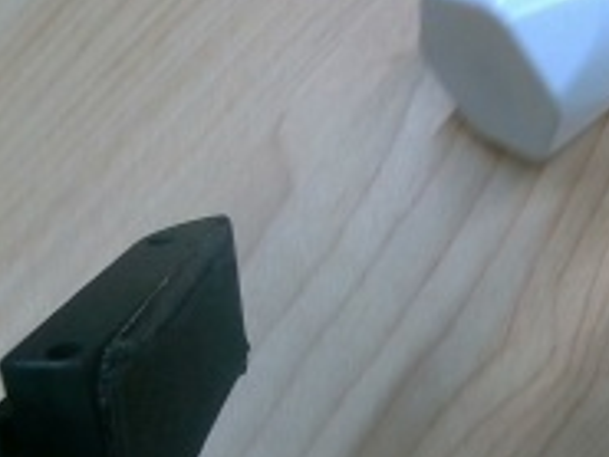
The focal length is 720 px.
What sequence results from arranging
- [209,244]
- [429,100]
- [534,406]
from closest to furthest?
[209,244] → [534,406] → [429,100]

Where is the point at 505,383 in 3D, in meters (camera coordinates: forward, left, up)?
(0.125, -0.036, -0.028)

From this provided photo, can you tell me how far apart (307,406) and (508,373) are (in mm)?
37

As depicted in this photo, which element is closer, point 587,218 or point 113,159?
point 587,218

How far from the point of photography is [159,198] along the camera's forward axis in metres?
0.156

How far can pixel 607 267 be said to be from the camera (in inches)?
5.00

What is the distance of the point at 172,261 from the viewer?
9.5cm

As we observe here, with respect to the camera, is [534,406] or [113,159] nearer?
[534,406]

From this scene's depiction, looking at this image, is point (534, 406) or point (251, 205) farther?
point (251, 205)

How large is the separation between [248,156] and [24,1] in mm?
70

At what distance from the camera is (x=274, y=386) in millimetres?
136

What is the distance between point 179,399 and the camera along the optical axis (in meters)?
0.086

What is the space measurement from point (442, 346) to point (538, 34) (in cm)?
5.8

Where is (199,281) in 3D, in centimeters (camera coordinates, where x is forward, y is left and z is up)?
(9.3, 1.2, -0.7)

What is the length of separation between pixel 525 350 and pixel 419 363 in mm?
20

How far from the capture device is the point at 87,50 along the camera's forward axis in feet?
0.571

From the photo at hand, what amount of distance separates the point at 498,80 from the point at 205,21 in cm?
7.4

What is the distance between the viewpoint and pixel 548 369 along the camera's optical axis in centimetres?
12.3

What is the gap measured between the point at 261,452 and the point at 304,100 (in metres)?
0.072

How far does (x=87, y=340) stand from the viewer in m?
0.077

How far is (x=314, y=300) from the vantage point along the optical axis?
0.140 meters

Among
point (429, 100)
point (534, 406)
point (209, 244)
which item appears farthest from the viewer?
point (429, 100)

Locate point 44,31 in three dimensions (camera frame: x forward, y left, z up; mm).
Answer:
(179, 57, 44)
